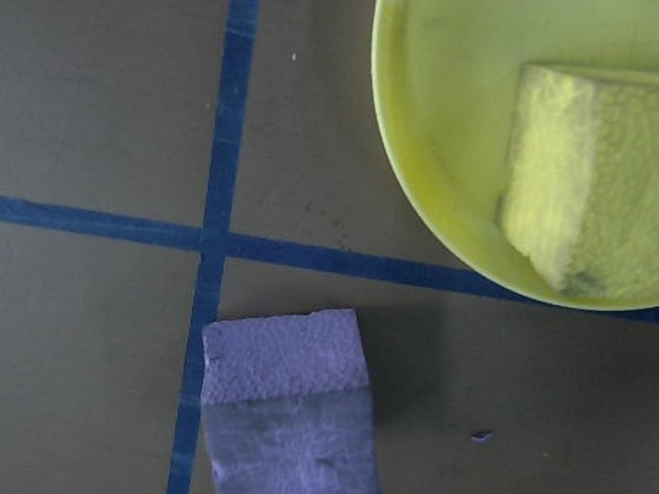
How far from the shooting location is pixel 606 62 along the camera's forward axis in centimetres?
23.6

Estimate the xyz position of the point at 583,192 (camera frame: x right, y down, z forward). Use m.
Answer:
(0.070, -0.015, 0.187)

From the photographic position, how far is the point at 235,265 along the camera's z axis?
0.257m

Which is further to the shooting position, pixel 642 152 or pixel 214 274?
pixel 214 274

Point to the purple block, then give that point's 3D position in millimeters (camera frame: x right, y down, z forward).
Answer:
(290, 425), at (-13, 59, 216)

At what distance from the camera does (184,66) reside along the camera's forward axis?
0.230 metres

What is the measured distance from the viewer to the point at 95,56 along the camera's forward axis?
0.227 metres

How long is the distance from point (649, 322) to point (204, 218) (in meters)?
0.185

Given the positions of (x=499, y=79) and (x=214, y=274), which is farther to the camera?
(x=214, y=274)

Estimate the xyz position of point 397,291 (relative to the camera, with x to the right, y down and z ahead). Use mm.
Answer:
(27, 18, 265)

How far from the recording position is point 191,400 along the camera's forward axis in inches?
10.86

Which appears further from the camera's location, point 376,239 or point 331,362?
point 376,239

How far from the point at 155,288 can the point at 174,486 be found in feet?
0.319

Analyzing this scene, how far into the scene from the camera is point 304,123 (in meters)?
0.240

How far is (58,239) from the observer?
0.248 m

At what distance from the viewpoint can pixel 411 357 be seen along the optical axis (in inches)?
10.85

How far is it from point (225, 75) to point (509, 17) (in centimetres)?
9.8
